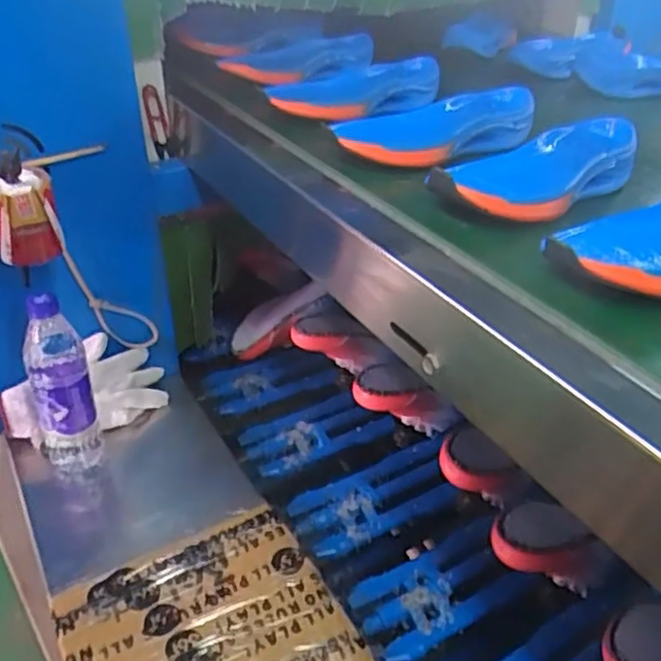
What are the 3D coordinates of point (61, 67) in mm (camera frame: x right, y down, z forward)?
(-327, -320, 816)

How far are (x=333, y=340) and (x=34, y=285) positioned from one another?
37.5 cm

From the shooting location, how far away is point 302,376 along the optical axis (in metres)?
1.00

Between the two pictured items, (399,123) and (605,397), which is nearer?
(605,397)

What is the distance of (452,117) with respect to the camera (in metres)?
0.66

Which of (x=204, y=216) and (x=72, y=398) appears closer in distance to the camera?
(x=72, y=398)

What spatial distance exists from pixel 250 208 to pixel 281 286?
44.7cm

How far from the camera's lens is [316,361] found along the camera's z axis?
1057mm

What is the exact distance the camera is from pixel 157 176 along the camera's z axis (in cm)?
80.2

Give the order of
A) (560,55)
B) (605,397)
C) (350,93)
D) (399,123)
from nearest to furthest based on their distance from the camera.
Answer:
(605,397), (399,123), (350,93), (560,55)

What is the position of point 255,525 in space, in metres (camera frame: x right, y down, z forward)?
(-0.082, 0.213, 0.741)

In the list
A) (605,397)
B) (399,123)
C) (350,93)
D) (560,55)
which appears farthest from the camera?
(560,55)

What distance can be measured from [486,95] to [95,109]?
0.47 meters

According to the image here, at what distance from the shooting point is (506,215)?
517 mm

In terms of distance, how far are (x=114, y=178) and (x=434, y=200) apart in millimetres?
437

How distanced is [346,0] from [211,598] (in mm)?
732

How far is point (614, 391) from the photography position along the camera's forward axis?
350 mm

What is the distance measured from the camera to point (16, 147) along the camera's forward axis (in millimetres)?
723

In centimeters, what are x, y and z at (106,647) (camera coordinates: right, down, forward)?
(-20.9, 29.6, 63.9)

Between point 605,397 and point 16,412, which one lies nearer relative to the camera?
point 605,397

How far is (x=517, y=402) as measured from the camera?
743mm

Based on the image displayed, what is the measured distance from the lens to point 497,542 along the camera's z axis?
655 mm

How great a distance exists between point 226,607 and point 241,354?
44.7cm
